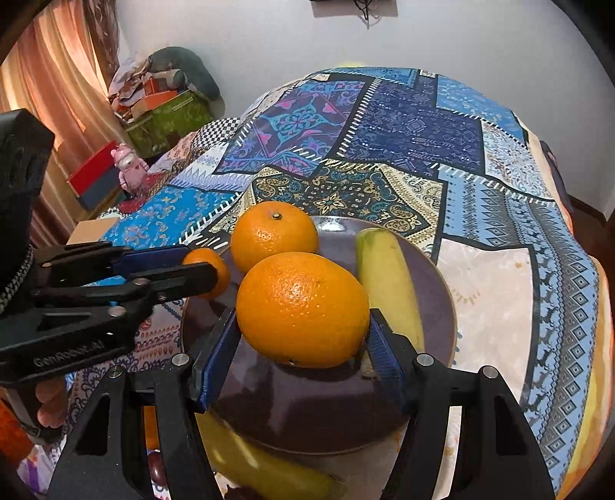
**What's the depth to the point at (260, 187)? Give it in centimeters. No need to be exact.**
About 27 cm.

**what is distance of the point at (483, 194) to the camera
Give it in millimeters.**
Somewhere near 219 mm.

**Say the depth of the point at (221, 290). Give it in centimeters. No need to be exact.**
It's 14 cm away.

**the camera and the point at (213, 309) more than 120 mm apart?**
Yes

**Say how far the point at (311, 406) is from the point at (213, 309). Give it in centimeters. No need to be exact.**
The distance is about 10 cm.

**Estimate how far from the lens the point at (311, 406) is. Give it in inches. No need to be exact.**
Roughly 5 in from the viewpoint.

